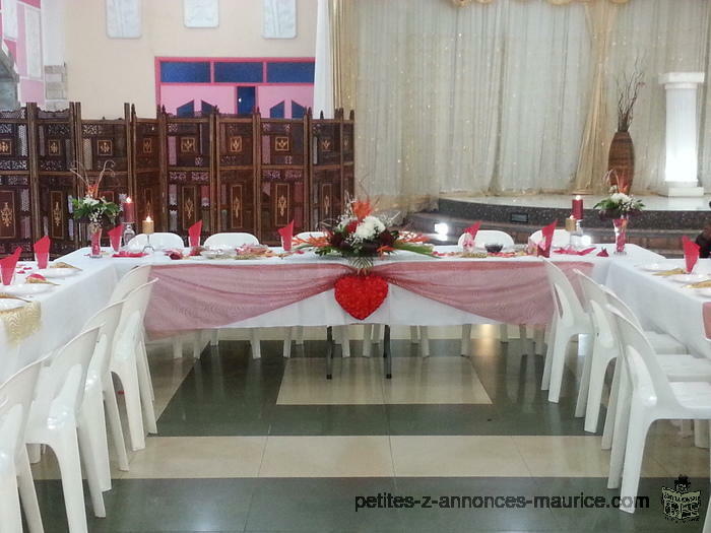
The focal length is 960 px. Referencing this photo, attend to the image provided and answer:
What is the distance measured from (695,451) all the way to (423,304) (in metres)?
1.83

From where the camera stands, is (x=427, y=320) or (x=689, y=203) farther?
(x=689, y=203)

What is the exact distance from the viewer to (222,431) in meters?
4.86

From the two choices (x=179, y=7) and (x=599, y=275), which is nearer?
(x=599, y=275)

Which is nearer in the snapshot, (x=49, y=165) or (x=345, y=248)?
(x=345, y=248)

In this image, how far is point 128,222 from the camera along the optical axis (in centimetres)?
600

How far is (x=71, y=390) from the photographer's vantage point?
11.9 ft

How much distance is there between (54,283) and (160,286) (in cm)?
91

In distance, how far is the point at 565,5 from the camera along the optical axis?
12.1m

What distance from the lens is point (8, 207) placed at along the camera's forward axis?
329 inches

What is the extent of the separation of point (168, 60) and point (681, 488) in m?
9.25

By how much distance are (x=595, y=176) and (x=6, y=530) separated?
34.1ft

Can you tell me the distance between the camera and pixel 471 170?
1227 centimetres

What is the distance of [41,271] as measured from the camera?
204 inches

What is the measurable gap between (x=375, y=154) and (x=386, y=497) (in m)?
8.27

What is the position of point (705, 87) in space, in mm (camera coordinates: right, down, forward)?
(4404, -2250, 12055)

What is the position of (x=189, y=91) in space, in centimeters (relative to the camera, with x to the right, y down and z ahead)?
(-207, -218, 1196)

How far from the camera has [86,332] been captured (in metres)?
3.54

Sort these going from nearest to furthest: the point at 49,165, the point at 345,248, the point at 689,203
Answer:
the point at 345,248
the point at 49,165
the point at 689,203

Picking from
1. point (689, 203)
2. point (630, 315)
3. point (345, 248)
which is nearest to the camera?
point (630, 315)

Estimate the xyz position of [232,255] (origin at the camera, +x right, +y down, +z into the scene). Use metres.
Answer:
(-0.77, -0.07, 5.96)

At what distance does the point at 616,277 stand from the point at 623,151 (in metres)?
6.09

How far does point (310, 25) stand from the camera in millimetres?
11672
